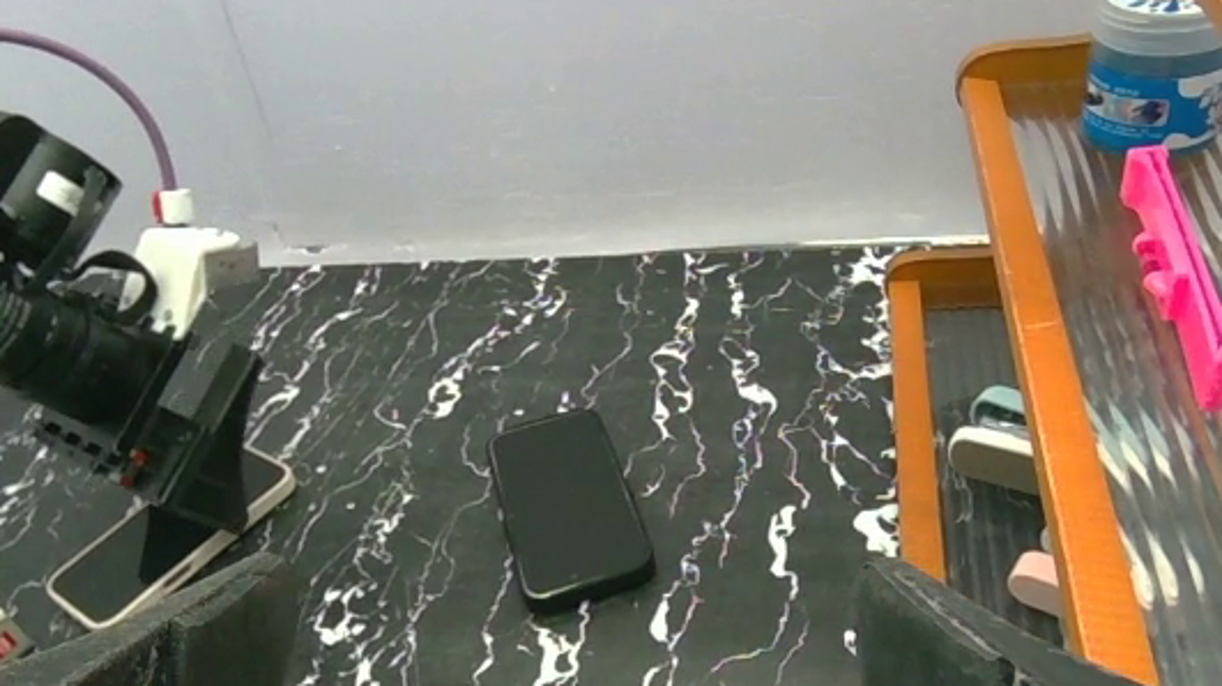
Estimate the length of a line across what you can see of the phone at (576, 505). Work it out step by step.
Physical size ≈ 7.6 cm
Edge pixels: (505, 530), (629, 488)
Size in pixels = √((629 - 505)² + (530 - 488)²) = 131 px
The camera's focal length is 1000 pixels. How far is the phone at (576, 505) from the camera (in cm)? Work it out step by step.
Depth = focal length · physical size / size in pixels = 1000 · 7.6 / 131 = 58.0 cm
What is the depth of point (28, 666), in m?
0.10
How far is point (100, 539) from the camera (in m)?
0.63
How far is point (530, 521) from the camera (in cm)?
57.7
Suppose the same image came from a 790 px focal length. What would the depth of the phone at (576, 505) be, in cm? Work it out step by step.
Depth = focal length · physical size / size in pixels = 790 · 7.6 / 131 = 45.8 cm
